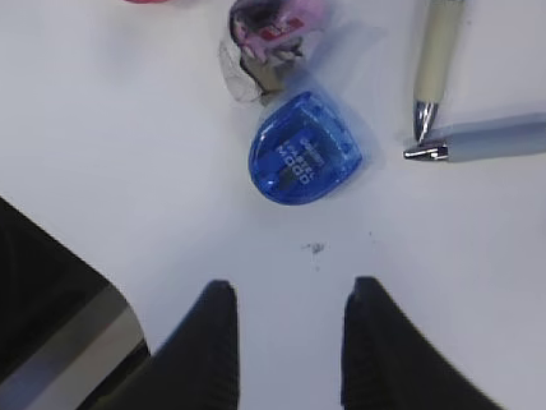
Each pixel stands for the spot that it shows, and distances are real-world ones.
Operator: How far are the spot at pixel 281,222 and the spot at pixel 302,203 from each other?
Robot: 0.024 m.
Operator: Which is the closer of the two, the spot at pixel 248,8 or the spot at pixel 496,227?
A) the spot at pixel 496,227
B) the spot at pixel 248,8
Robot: B
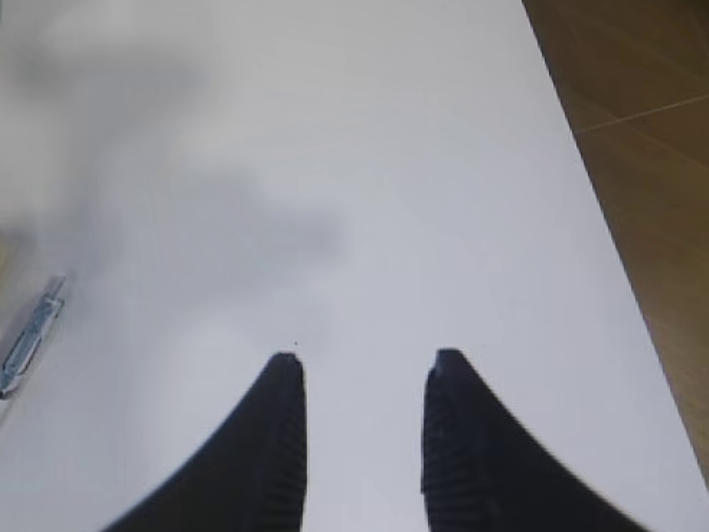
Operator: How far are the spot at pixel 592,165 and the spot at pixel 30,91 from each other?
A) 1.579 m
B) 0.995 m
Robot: B
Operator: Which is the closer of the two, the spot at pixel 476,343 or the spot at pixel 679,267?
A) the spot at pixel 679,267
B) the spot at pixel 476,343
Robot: B
